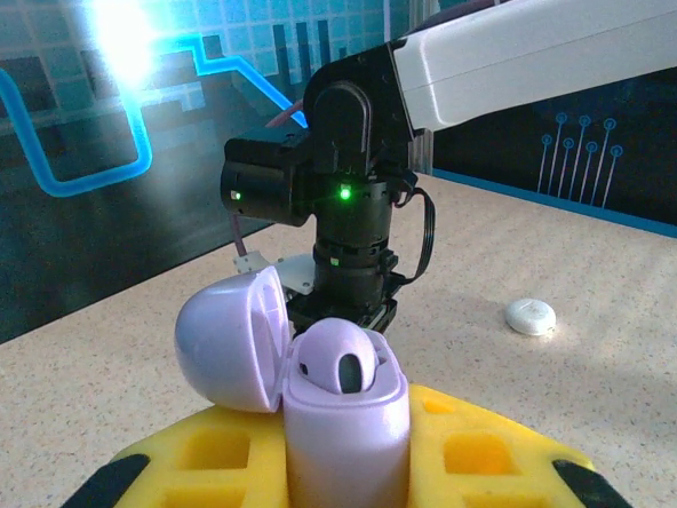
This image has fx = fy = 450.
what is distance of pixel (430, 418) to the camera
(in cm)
Maybe 7.3 centimeters.
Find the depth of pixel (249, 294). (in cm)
Around 6.9 centimeters.
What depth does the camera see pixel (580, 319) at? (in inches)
Close to 18.9 inches.
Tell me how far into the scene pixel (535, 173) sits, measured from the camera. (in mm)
That's 787 millimeters.
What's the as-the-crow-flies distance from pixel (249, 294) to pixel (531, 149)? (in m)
It comes to 0.813 meters.
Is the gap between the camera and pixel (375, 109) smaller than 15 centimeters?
no
